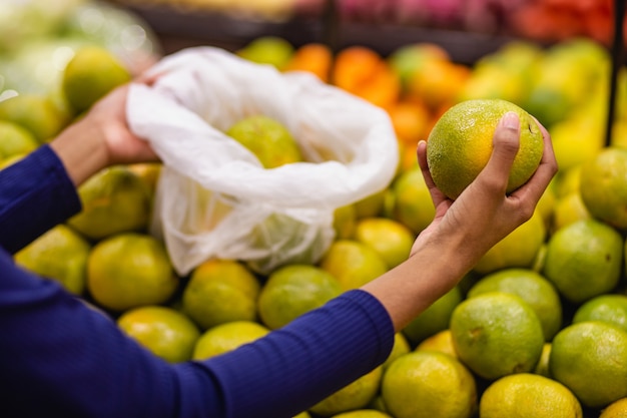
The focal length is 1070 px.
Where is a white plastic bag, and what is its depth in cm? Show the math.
Position in the image: (235, 177)
Opposite edges: (131, 127), (388, 183)
Span in pixels = √((388 - 131)² + (183 - 127)²) = 263 px
Physical span ≈ 21.0 cm
Distance from the camera = focal length · physical span / span in pixels = 1070 · 21.0 / 263 = 85.4 cm
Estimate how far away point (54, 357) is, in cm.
53.0
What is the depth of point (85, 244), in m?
0.893
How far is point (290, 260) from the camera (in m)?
0.846
